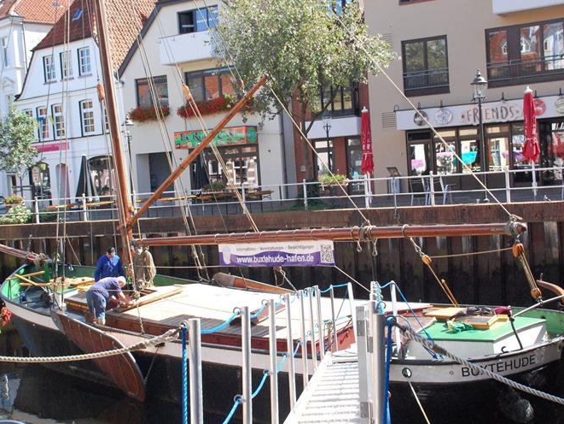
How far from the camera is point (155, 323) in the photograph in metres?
13.9

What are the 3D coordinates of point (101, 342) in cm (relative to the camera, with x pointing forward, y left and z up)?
(1436, 345, -248)

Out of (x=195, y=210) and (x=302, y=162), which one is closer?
(x=195, y=210)

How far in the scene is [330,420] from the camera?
8.35 meters

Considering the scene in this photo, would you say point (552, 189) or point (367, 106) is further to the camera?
point (367, 106)

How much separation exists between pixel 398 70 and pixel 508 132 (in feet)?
15.0

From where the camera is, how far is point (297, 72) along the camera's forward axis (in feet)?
78.3

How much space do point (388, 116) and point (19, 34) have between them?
2558cm

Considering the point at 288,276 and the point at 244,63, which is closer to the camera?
the point at 288,276

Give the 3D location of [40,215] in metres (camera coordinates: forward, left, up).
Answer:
(27.46, 8.83, -0.14)

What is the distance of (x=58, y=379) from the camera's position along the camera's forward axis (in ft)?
56.9

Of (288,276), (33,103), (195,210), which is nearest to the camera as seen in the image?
(288,276)

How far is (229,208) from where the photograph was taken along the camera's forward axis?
2370 cm

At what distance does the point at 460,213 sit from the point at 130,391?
8772mm

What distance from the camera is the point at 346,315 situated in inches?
519

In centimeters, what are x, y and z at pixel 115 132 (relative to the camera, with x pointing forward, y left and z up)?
(1693, 375, 178)

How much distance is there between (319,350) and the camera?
11.7 meters

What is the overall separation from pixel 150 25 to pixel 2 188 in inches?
662

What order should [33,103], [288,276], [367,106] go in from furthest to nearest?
[33,103] > [367,106] > [288,276]

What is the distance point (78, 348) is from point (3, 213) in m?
15.8

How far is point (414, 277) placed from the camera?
62.9ft

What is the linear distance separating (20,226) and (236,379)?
53.9ft

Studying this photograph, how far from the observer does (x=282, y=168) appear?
32118 millimetres
